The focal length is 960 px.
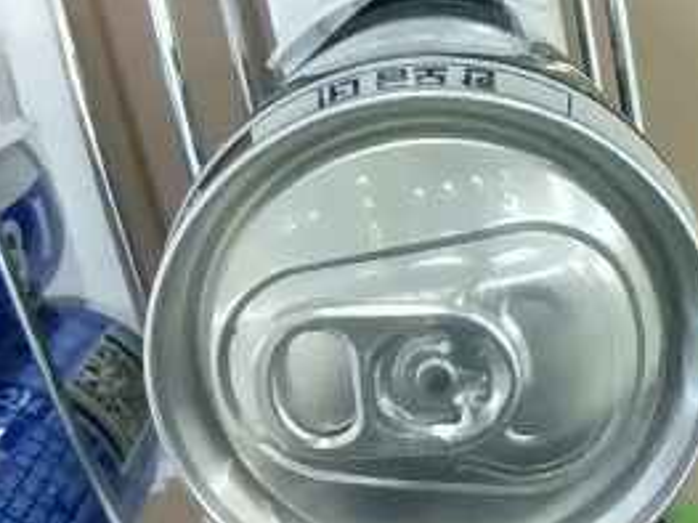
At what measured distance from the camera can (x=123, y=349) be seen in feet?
0.769

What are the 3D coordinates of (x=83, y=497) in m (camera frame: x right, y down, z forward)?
(-0.053, 0.046, 0.183)

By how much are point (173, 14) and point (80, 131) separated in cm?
3.7

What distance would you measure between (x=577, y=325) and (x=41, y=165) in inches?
6.93

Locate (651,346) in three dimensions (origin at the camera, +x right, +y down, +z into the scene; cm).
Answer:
(2.8, 0.8, 8.6)

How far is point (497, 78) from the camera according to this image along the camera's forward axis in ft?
0.285

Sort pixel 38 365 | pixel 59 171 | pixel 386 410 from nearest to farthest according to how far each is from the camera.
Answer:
pixel 386 410 < pixel 38 365 < pixel 59 171

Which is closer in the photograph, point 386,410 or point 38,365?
point 386,410

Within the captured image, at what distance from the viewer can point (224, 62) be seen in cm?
22.2

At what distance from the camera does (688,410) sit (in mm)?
87

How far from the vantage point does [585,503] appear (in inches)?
3.49

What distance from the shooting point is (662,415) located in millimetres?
87

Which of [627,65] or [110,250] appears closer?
[627,65]

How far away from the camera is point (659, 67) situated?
216 mm

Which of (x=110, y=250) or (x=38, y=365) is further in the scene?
(x=110, y=250)

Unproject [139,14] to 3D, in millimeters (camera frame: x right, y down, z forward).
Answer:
(-50, -58, 220)

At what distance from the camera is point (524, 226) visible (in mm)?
84

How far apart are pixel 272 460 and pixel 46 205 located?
0.155 meters

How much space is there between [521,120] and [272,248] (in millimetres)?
25

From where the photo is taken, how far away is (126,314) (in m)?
0.242

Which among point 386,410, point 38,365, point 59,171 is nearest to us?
point 386,410

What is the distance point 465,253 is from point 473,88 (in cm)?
1.5
